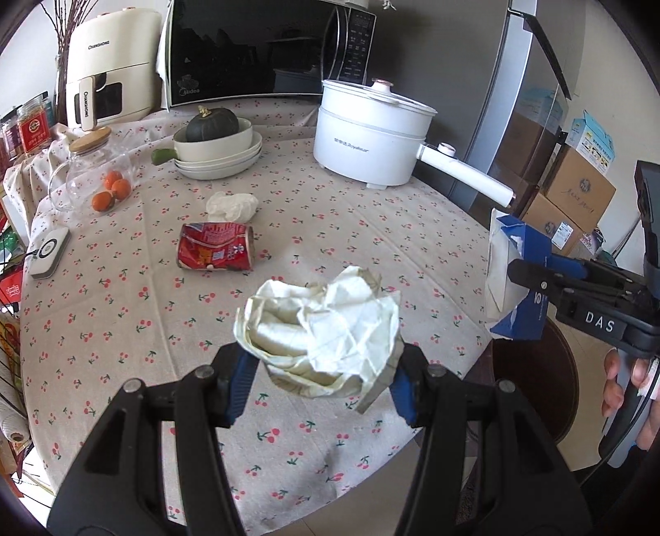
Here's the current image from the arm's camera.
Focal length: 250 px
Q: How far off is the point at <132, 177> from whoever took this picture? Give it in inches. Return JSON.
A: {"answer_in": 14.5}
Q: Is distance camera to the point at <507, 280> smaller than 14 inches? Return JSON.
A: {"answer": true}
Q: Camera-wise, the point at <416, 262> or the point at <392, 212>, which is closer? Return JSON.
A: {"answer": "point at <416, 262>"}
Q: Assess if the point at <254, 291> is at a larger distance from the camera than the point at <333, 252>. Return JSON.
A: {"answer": false}
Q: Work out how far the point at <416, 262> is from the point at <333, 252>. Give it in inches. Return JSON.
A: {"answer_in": 4.4}
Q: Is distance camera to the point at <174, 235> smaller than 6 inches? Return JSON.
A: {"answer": false}
